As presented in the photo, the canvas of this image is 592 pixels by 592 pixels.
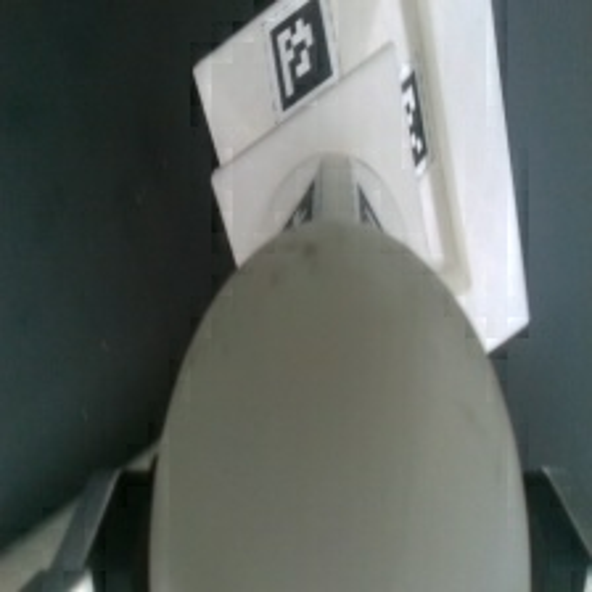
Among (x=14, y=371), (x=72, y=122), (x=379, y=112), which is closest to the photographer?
(x=379, y=112)

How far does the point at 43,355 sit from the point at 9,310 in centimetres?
1.9

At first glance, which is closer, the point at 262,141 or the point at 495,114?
the point at 262,141

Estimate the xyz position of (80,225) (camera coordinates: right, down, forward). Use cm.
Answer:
(-9.9, -1.6, 18.9)

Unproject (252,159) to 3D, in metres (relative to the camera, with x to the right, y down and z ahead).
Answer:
(-0.013, -0.021, 0.117)

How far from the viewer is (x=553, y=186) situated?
18.7 centimetres

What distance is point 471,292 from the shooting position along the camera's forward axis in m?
0.166

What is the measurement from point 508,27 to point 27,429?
249 mm

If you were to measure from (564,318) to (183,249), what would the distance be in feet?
0.596

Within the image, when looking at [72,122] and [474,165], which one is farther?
[72,122]

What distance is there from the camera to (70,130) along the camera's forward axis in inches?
7.05

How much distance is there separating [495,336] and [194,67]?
139mm

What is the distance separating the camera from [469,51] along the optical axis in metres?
0.145

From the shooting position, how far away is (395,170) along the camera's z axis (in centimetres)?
11.8

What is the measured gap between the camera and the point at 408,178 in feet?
0.388

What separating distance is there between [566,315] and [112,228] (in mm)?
215

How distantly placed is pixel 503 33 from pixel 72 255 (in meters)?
0.195

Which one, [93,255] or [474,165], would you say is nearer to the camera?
[474,165]

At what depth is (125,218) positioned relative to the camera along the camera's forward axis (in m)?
0.188

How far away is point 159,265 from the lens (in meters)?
0.194

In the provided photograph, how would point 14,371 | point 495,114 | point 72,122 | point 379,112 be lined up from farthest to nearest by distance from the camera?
point 14,371 > point 72,122 > point 495,114 > point 379,112

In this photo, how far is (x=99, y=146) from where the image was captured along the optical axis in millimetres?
181

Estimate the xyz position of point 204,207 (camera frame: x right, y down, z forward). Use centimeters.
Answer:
(-4.3, -2.1, 18.8)
